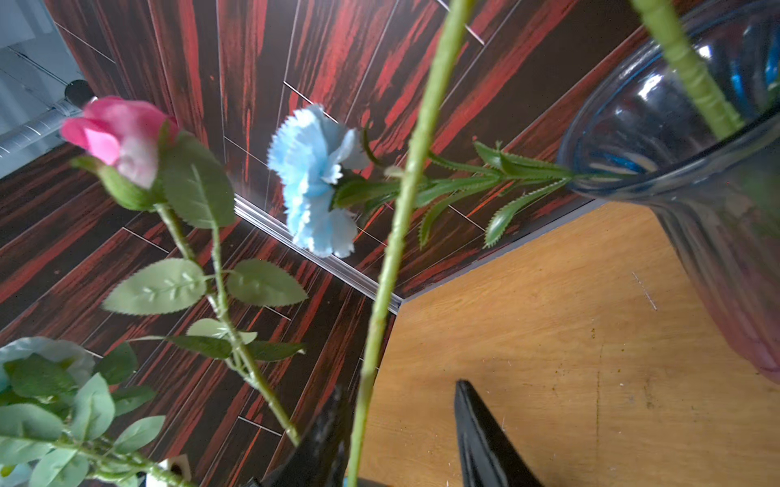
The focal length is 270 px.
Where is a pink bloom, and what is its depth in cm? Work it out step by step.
Pixel: (118, 127)
Opposite edges: (103, 161), (142, 101)
Apparent size = sqrt((142 - 103)**2 + (161 - 101)**2) = 72 px
Actual size ~ 3.6 cm
Depth = focal length * actual size / apparent size = 270 * 3.6 / 72 = 13.5 cm
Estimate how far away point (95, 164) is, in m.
0.146
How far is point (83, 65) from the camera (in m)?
0.590
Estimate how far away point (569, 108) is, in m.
0.346
